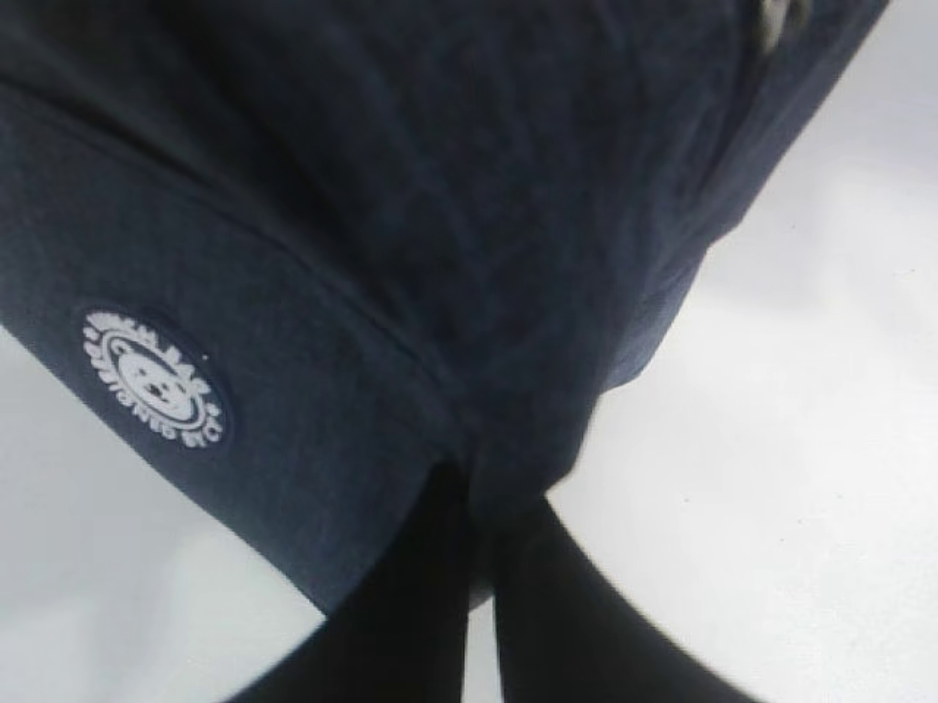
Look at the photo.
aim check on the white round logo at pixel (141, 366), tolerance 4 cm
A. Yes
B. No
B.
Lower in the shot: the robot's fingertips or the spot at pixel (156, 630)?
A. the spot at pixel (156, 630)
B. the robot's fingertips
A.
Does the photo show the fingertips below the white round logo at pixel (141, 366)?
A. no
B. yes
B.
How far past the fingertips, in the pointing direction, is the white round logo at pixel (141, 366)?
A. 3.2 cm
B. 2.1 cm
A.
